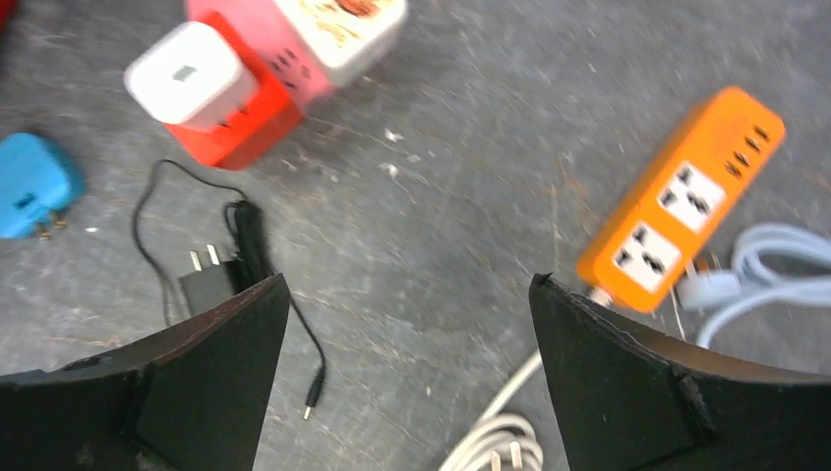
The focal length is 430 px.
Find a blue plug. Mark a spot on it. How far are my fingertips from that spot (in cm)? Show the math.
Where the fingertips would meet: at (408, 284), depth ≈ 15.0 cm
Blue plug: at (41, 181), depth ≈ 28.9 cm
Forward = object depth - fingertip depth = 28.9 - 15.0 = 13.9 cm
Right of the fingertips ≈ -25.4 cm
Down from the fingertips ≈ -5.5 cm
Total distance = sqrt(forward^2 + right^2 + down^2) = sqrt(13.9^2 + (-25.4)^2 + (-5.5)^2) = 29.5 cm
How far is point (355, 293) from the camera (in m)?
0.302
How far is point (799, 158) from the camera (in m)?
0.308
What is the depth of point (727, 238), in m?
0.305
